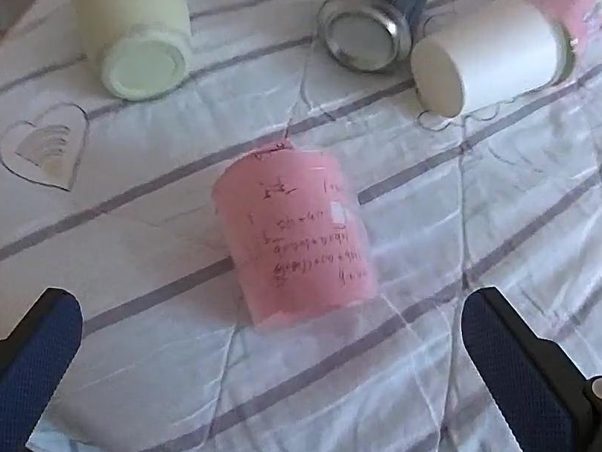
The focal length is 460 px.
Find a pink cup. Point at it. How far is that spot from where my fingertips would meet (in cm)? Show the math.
Where the fingertips would meet: pixel (268, 279), depth ≈ 13.1 cm
Pink cup: pixel (298, 239), depth ≈ 17.4 cm
Forward = object depth − fingertip depth = 17.4 − 13.1 = 4.3 cm
Right of the fingertips ≈ 1.1 cm
Down from the fingertips ≈ -0.4 cm
Total distance = √(forward² + right² + down²) = √(4.3² + 1.1² + (-0.4)²) = 4.5 cm
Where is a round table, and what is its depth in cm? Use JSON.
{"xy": [539, 205], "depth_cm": 24.2}
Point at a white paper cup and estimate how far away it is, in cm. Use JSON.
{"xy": [492, 54], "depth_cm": 24.9}
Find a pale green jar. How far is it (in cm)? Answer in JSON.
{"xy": [135, 14], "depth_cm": 24.7}
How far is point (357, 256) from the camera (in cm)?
17.8
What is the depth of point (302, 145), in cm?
26.7
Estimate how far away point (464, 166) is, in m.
0.260
